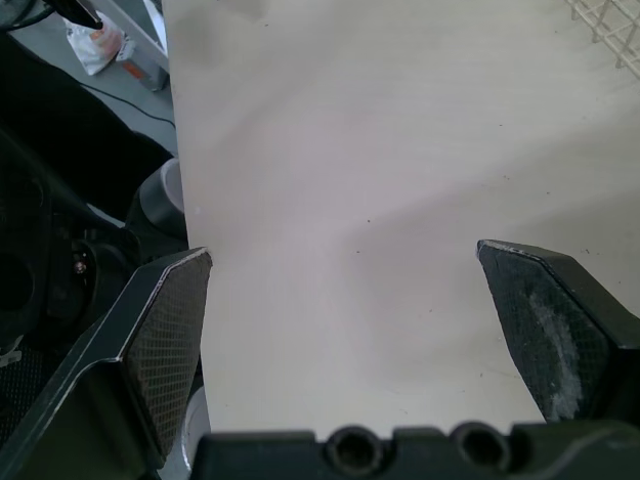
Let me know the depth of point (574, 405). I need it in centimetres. Around 6.7 centimetres.
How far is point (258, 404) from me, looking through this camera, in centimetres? Its depth is about 16.9 centimetres.
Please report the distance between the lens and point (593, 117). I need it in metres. I'd say 0.150 metres.
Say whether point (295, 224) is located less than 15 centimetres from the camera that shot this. no
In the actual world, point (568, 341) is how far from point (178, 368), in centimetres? That's roughly 7.1 centimetres.
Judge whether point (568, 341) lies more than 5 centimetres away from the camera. yes
